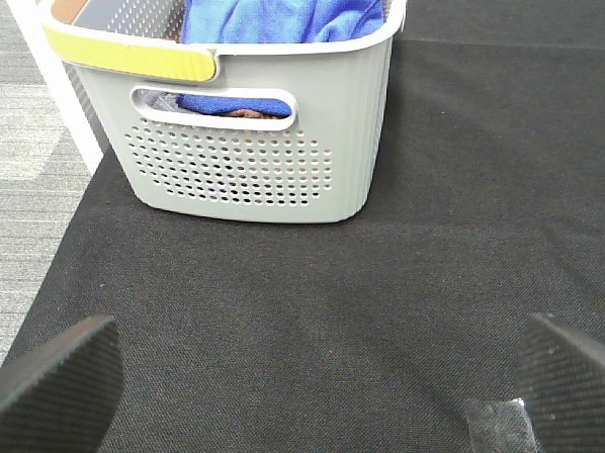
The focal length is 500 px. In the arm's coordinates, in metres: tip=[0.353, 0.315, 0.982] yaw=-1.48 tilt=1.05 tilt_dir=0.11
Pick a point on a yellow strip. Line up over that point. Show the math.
Yellow strip: pixel (133, 53)
Going straight down, the gripper lands: below the image
Offset right in the image ≈ -0.123 m
Offset up in the image ≈ 0.240 m
Image right, in the arm's axes = (cos(yaw), sin(yaw)) = (cos(-1.48), sin(-1.48)) = (0.091, -0.996)
Image up, in the arm's axes = (-sin(yaw), cos(yaw)) = (0.996, 0.091)
Move = offset right × image right + offset up × image up = -0.123 × (0.091, -0.996) + 0.240 × (0.996, 0.091) = (0.228, 0.144) m
New position = tip + move = (0.353, 0.315) + (0.228, 0.144) = (0.581, 0.459) m
Length of the move = √(0.228² + 0.144²) = 0.270 m
Lined up before moving (within 0.02 m)? 0.270 ≥ 0.02, so no
